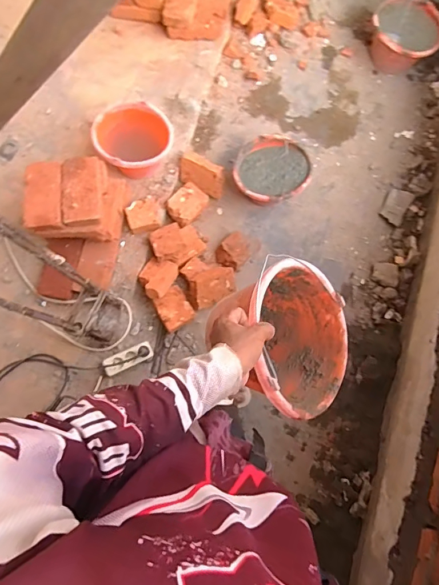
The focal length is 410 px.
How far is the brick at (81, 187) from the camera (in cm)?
116.5
